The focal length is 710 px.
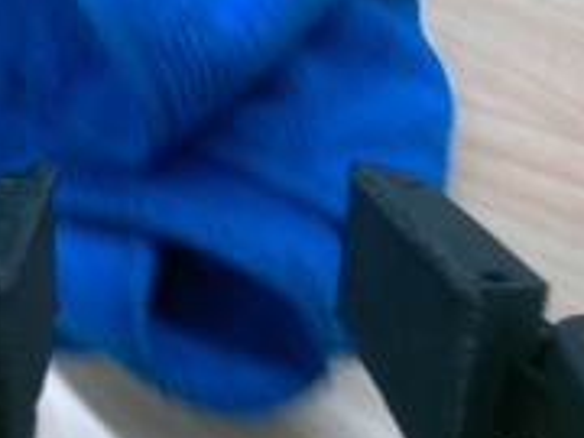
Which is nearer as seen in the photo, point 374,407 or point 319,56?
point 374,407

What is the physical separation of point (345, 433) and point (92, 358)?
0.163ft

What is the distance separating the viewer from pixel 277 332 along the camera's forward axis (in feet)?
0.397

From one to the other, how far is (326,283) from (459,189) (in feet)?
0.222

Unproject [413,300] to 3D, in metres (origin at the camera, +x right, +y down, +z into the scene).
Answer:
(0.013, 0.009, 0.083)

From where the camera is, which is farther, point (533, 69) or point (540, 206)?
point (533, 69)

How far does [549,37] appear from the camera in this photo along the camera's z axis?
0.209 meters

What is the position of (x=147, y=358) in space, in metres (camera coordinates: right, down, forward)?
(-0.026, 0.025, 0.127)

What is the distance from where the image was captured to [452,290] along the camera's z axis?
0.247 ft

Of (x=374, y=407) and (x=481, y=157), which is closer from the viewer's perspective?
(x=374, y=407)

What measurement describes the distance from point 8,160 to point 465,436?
114 millimetres

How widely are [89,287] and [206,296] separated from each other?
0.022 metres

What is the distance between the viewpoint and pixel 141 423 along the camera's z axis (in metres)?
0.132

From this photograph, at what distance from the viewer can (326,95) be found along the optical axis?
15.8 cm

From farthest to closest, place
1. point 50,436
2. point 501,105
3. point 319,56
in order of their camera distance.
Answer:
point 501,105 → point 319,56 → point 50,436

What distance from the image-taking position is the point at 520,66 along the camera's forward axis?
0.201 meters

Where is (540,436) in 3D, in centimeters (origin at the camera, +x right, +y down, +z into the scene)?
(2.2, 2.0, 7.3)

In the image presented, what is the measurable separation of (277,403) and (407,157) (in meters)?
0.060

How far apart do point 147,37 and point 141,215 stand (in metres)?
0.034

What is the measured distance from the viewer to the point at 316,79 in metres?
0.159

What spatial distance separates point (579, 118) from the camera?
0.192 m

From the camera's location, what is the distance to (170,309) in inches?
5.29

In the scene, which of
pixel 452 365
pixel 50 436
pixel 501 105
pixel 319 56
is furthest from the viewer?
pixel 501 105
